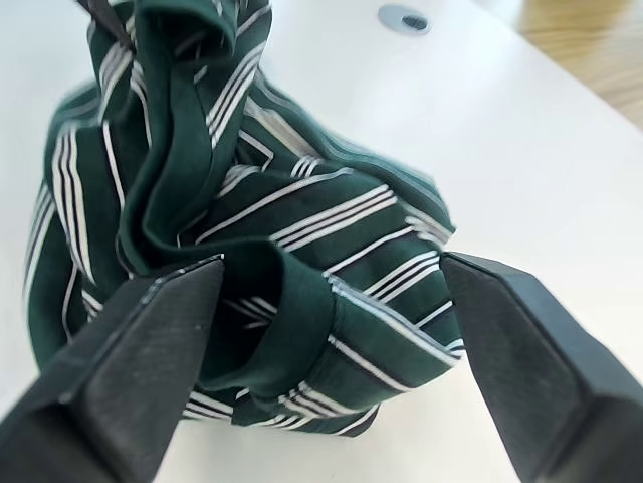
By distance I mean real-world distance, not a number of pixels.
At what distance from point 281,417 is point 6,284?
0.149 metres

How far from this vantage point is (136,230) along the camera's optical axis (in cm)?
10.1

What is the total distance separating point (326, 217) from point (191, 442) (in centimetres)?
10.9

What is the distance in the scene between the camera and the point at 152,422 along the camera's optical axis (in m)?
0.065

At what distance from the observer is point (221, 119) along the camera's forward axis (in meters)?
0.121

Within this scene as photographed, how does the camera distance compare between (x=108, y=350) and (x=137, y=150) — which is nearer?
(x=108, y=350)

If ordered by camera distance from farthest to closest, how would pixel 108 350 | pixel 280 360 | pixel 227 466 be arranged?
pixel 227 466
pixel 280 360
pixel 108 350

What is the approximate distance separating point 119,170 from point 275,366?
88mm

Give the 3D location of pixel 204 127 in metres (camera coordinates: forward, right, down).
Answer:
(0.116, -0.046, -0.048)

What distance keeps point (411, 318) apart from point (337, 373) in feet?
0.113

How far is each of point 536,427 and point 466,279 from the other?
0.038 metres

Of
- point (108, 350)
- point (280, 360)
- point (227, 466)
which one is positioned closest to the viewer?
point (108, 350)

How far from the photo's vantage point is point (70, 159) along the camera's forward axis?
0.106 m

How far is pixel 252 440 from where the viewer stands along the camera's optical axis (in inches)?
5.14

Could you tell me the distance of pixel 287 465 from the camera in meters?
0.128

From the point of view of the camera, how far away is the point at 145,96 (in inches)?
4.40

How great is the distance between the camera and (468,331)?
0.085 meters

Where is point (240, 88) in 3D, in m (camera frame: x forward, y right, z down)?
(0.129, -0.036, -0.070)

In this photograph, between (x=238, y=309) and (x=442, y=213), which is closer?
(x=238, y=309)

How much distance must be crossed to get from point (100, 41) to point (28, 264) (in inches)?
3.75

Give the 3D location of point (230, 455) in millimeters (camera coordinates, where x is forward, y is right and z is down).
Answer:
(127, -40, 83)

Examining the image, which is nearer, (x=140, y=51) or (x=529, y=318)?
(x=529, y=318)

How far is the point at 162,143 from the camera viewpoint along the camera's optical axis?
10.7 cm
